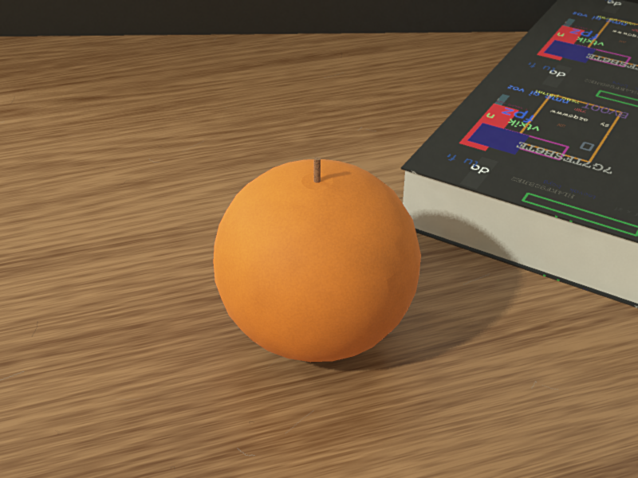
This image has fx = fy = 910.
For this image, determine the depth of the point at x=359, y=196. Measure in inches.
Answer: 13.4 inches
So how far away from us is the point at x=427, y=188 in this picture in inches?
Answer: 16.9 inches
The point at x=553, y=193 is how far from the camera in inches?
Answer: 16.2 inches
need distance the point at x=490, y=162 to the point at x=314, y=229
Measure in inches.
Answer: 5.4 inches
